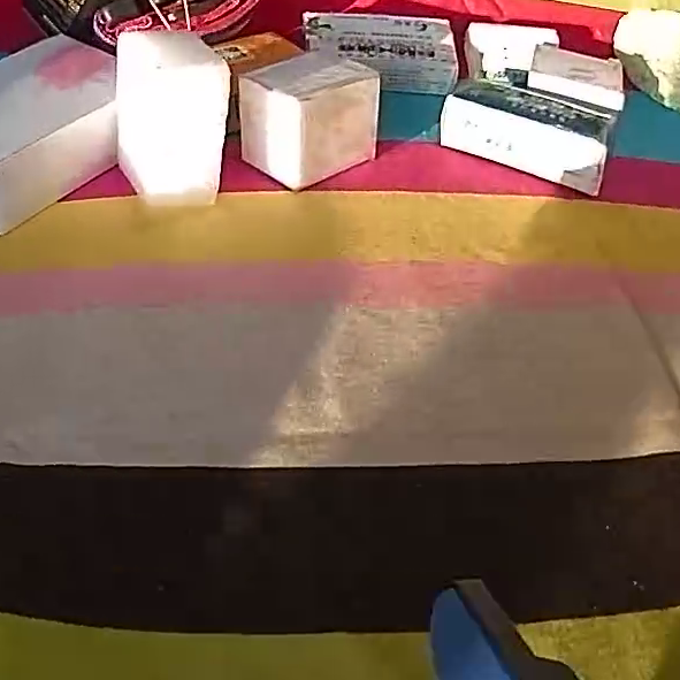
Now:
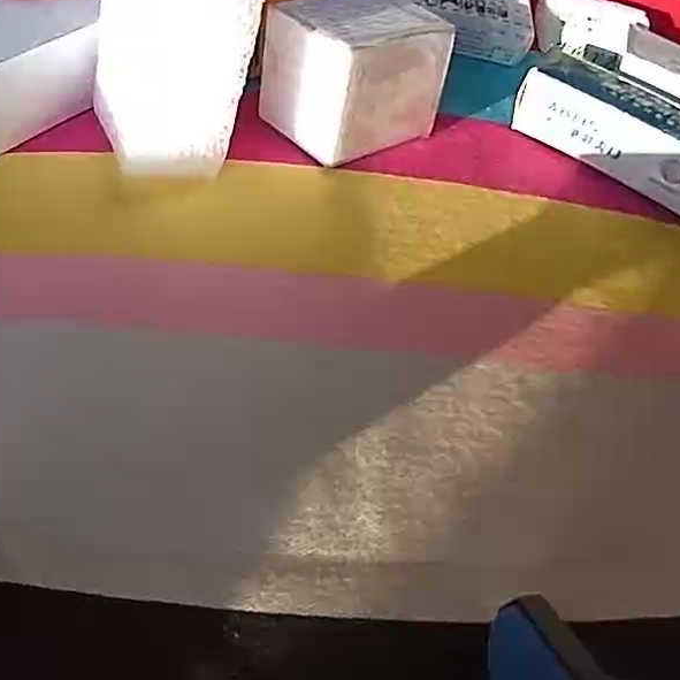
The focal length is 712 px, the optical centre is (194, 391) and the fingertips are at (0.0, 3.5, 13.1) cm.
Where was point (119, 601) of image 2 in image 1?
[167, 470]
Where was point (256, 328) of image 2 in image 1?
[249, 301]
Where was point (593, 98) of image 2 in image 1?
[499, 111]
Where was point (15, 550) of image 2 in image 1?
[94, 450]
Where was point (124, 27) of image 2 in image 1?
[136, 103]
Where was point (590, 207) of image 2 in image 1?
[505, 195]
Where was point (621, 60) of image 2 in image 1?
[528, 76]
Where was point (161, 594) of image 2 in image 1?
[193, 462]
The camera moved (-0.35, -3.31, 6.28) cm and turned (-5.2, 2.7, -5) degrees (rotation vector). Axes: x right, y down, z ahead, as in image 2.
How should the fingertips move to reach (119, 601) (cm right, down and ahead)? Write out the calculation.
In image 1: (167, 470)
Lens distortion: small
Without the rotation = (167, 470) rotated by (5.2, -2.7, 5) degrees = (130, 401)
Parallax in y = 401 - 601 = -200 px
Pixels from centre = 401 - 391 = 10 px
Depth = (focal length * move down - pixels from centre * move ahead) / parallax = (712 * (-3.31) - 10 * 6.28) / (-200) = (-2356.72 - 62.8) / (-200) = -2419.52 / (-200) = 12.1 cm
Right of the camera = (x - centre x) * depth / focal length = (119 - 194) * 12.1 / 712 = -1.3 cm
Down from the camera = (y - centre y) * depth / focal length = (601 - 391) * 12.1 / 712 = 3.6 cm
From the fingertips = (right, down, depth) - fingertips = (-1.3, 3.6, 12.1) - (0.0, 3.5, 13.1) = (-1.3, 0.1, -1.0) cm
Between the fingers? yes
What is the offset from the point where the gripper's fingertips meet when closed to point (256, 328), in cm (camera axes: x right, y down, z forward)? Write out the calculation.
In image 1: (249, 301)
Lens distortion: small
Without the rotation = (249, 301) rotated by (5.2, -2.7, 5) degrees = (227, 239)
Parallax in y = 239 - 328 = -89 px
Pixels from centre = 239 - 391 = -152 px
Depth = (focal length * move down - pixels from centre * move ahead) / parallax = (712 * (-3.31) - (-152) * 6.28) / (-89) = (-2356.72 - (-954.56)) / (-89) = -1402.16 / (-89) = 15.8 cm
Right of the camera = (x - centre x) * depth / focal length = (256 - 194) * 15.8 / 712 = 1.4 cm
Down from the camera = (y - centre y) * depth / focal length = (328 - 391) * 15.8 / 712 = -1.4 cm
From the fingertips = (right, down, depth) - fingertips = (1.4, -1.4, 15.8) - (0.0, 3.5, 13.1) = (1.4, -4.9, 2.7) cm
Between the fingers? no
